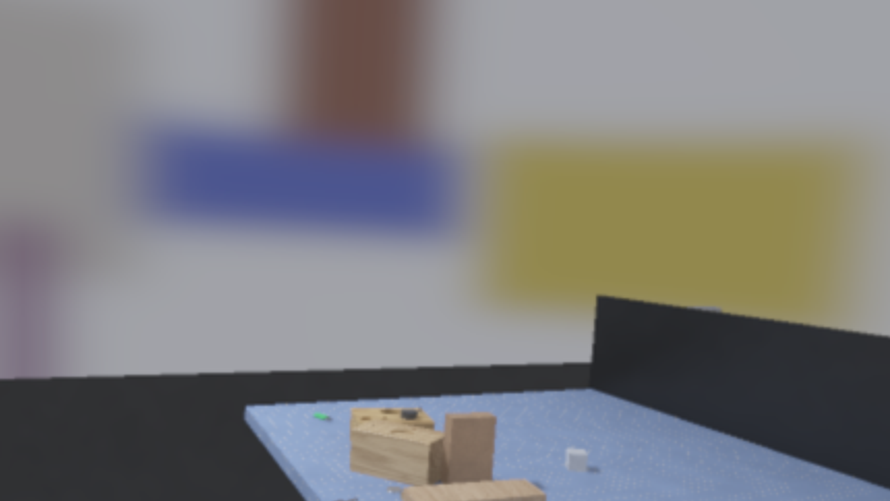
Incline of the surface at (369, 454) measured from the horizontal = 90°
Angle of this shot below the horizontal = 1°
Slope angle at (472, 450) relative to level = 90°
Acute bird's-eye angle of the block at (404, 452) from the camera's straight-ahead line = 65°
